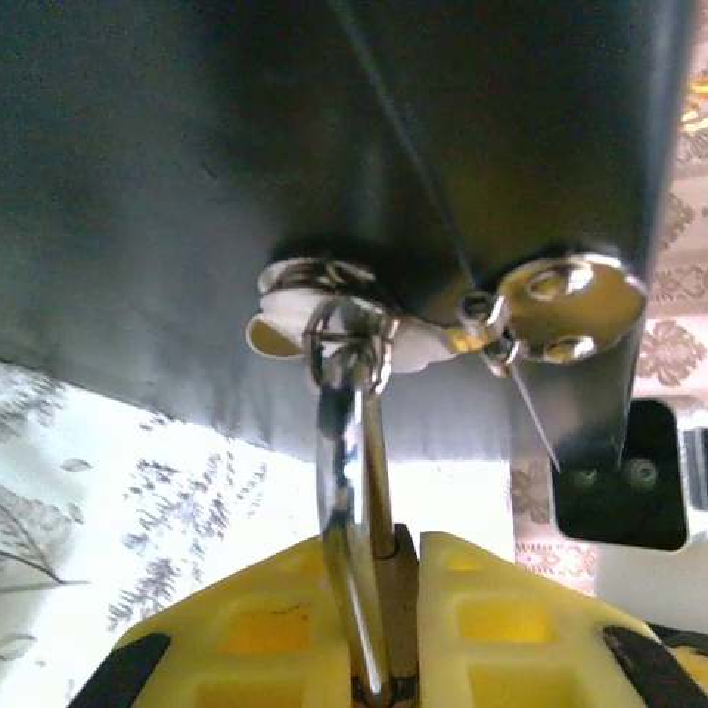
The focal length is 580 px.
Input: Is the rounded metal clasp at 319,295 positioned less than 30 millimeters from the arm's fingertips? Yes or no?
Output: No
